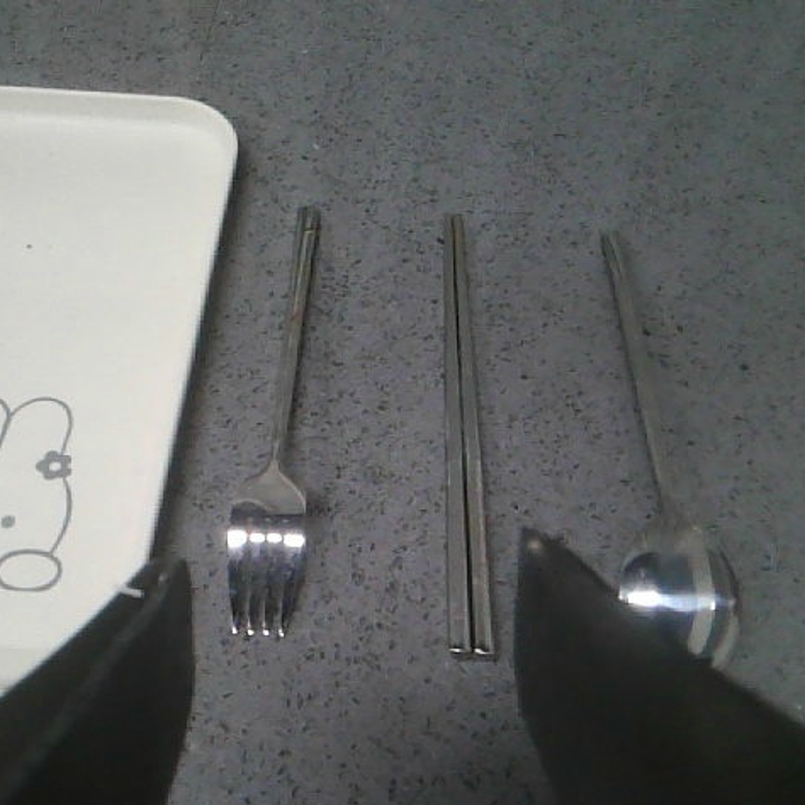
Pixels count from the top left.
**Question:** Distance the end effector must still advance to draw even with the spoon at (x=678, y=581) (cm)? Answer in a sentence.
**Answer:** The gripper's remaining advance to be level with the spoon at (x=678, y=581) is 13.1 centimetres.

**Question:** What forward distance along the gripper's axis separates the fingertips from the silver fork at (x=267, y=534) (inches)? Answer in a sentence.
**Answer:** Along the tool axis, the silver fork at (x=267, y=534) sits beyond the tool tip by 5.6 inches.

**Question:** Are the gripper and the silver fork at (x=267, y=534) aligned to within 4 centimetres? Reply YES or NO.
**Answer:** NO.

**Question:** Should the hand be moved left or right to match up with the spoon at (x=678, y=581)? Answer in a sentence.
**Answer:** Relative to the end effector, the spoon at (x=678, y=581) falls on the right.

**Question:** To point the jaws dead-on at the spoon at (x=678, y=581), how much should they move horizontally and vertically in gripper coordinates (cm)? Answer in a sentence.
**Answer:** It's 10.2 centimetres to the right and 8.0 centimetres down in the gripper's frame.

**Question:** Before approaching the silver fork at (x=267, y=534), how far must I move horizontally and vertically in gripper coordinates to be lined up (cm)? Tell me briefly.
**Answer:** Go 2.9 centimetres to the left and 7.0 centimetres down.

